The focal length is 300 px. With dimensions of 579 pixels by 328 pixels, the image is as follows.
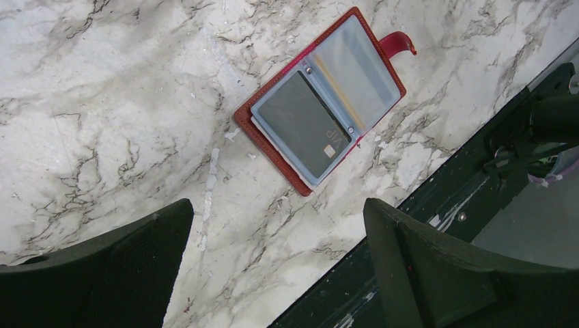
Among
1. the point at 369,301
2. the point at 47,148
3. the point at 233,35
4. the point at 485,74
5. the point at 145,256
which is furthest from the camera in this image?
the point at 485,74

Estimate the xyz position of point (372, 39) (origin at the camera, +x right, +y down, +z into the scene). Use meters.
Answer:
(0.079, -0.126, 0.289)

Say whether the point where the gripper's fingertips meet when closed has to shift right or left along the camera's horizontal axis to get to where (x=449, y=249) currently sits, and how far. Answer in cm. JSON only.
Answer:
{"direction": "right", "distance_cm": 5.1}

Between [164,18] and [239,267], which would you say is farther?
[239,267]

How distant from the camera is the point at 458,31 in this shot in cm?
33.9

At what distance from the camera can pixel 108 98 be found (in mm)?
213

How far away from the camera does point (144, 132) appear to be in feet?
0.741

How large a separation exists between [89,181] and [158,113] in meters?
0.070

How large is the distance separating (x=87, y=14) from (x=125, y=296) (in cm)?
20.4

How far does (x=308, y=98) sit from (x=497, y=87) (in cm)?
28.0

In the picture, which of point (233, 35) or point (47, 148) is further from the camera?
point (233, 35)

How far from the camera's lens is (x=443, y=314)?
7.4cm

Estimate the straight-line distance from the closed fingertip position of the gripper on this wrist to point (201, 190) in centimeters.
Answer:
12.2

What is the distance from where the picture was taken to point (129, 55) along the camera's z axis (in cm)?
21.4

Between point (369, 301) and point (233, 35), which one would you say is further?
point (369, 301)

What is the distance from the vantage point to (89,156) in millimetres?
214

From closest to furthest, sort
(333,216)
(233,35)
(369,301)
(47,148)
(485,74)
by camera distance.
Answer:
(47,148) < (233,35) < (333,216) < (369,301) < (485,74)

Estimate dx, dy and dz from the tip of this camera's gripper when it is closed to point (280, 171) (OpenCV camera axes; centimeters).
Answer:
(-0.4, -1.5, 12.6)

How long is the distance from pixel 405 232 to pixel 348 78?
0.201m

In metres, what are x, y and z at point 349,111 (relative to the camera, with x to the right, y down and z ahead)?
(0.054, -0.054, 0.280)

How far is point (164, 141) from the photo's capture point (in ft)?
0.762

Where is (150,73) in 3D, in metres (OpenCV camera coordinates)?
(-0.107, -0.071, 0.221)

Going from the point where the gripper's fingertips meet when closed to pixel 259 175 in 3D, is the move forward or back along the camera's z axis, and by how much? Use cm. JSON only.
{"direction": "forward", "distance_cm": 11.9}

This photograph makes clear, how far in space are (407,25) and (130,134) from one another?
28.8 centimetres

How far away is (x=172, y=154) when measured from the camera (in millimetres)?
236

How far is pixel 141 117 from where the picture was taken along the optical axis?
0.223 metres

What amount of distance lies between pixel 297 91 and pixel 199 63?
0.084 metres
